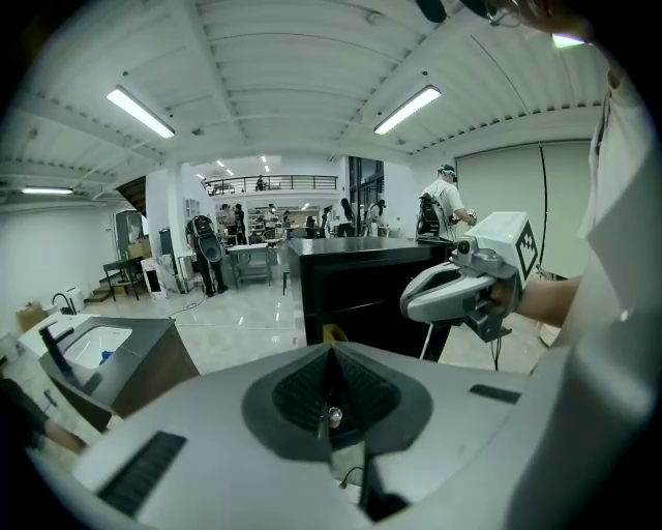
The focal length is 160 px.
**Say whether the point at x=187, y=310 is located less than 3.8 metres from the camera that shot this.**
Yep

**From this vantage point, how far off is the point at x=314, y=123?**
About 2.15 metres

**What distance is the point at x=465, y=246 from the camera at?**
About 0.17 metres

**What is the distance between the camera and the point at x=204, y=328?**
About 1.55 metres

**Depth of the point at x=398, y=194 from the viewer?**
About 3.76 metres

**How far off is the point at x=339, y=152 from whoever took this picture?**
About 2.90 metres

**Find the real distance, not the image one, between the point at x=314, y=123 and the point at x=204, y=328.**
About 3.54 metres

